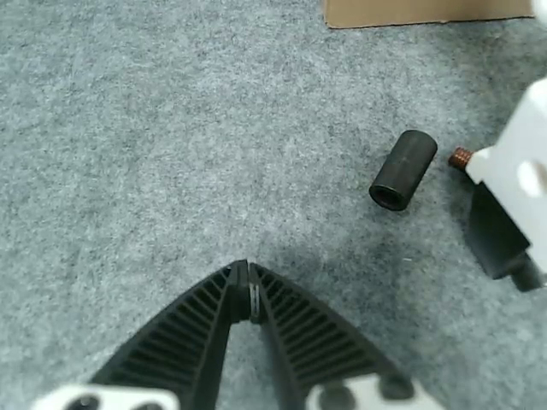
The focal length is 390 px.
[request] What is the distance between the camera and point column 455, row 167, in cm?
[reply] about 18.3 cm
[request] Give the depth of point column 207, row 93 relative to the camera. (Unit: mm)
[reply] about 204 mm
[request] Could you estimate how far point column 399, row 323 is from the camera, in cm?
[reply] about 15.7 cm
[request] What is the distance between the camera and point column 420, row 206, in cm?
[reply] about 17.7 cm
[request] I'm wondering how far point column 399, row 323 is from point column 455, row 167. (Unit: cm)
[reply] about 7.9 cm
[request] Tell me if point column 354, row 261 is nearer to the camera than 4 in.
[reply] nope
